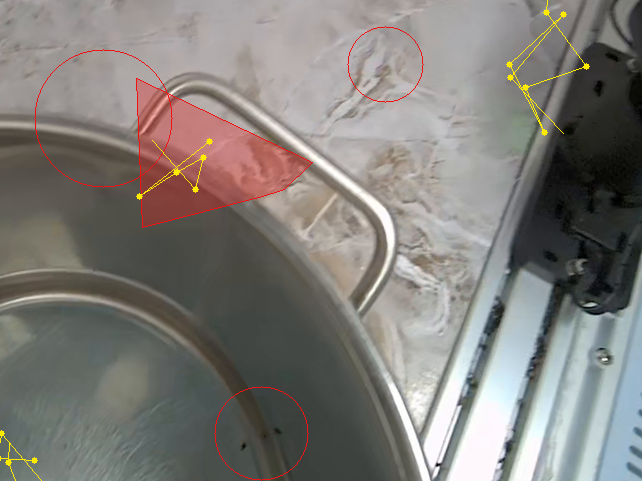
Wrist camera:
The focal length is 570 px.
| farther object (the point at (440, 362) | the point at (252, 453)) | the point at (440, 362) |
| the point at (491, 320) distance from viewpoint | 411 millimetres |
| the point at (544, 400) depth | 396 millimetres |
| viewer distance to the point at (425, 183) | 428 millimetres |
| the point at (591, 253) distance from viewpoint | 426 millimetres |
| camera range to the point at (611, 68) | 500 millimetres |
